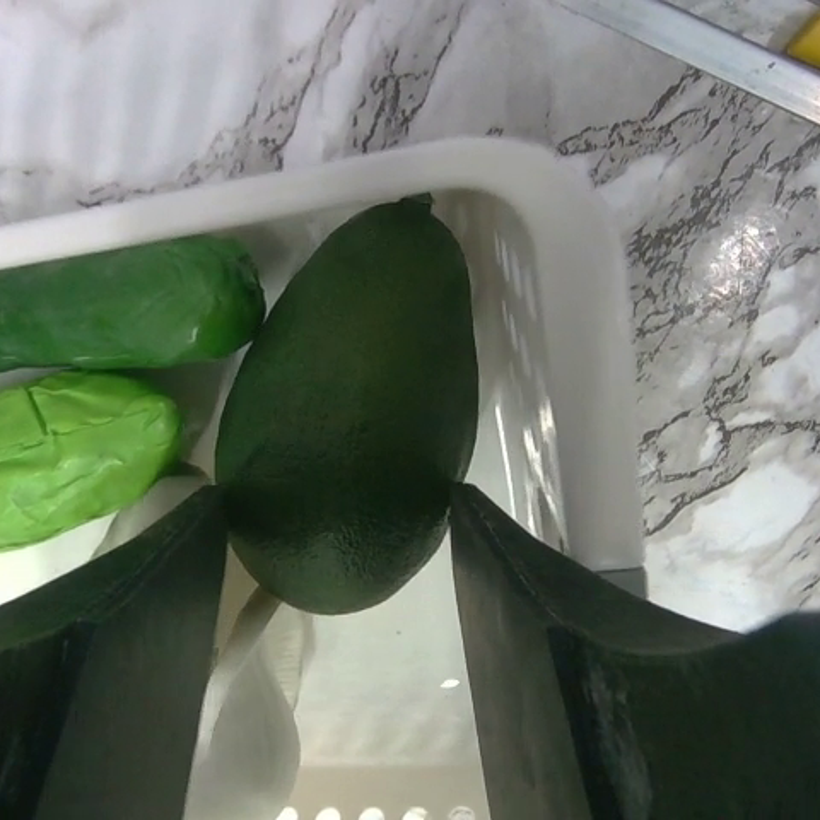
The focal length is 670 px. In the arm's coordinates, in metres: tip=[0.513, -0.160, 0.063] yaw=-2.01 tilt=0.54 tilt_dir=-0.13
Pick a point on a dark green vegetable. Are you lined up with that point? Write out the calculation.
Dark green vegetable: pixel (178, 299)
Going straight down, the gripper lands at: (339, 502)
Offset right in the picture ≈ -0.040 m
Offset up in the picture ≈ 0.042 m
Picture right, in the arm's axes = (cos(yaw), sin(yaw)) = (cos(-2.01), sin(-2.01)) = (-0.425, -0.905)
Picture up, in the arm's axes = (-sin(yaw), cos(yaw)) = (0.905, -0.425)
Move = offset right × picture right + offset up × picture up = -0.040 × (-0.425, -0.905) + 0.042 × (0.905, -0.425) = (0.055, 0.018) m
Target = tip + move = (0.513, -0.160) + (0.055, 0.018) = (0.568, -0.142) m
Length of the move = √(0.055² + 0.018²) = 0.058 m
Lined up (within 0.02 m)? 0.058 ≥ 0.02, so no
